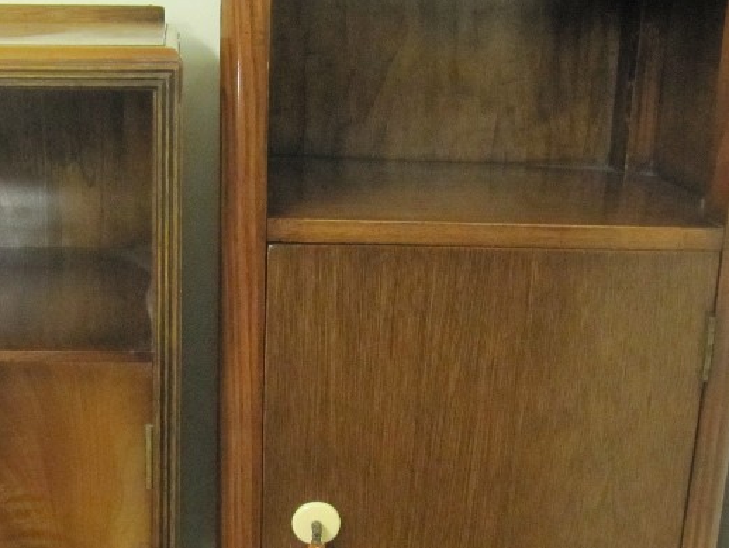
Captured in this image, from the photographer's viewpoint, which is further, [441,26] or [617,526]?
[441,26]

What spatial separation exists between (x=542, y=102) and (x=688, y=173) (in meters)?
0.19

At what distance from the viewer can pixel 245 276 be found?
2.89 feet

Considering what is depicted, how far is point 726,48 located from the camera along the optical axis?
0.95m

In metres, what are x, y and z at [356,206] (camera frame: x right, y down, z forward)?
(-0.01, -0.06, 0.95)

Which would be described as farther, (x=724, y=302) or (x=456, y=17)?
(x=456, y=17)

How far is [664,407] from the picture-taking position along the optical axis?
95cm

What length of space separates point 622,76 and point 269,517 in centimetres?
60

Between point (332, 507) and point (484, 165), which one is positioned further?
point (484, 165)

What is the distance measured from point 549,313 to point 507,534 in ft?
0.66

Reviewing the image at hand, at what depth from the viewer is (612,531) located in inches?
38.2

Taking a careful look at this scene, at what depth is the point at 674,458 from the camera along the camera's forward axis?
0.96 meters

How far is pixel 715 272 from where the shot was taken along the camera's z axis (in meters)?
0.93

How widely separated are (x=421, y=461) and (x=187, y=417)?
0.45 metres

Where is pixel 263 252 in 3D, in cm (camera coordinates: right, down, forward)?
(-8, -2, 88)

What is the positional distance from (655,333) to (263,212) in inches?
13.3

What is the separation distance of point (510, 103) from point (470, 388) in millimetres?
394

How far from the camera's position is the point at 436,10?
1.18 m

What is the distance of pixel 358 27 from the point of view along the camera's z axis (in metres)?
1.17

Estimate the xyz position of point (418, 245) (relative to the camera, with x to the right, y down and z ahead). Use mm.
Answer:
(42, -22, 888)

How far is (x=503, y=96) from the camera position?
1196 millimetres
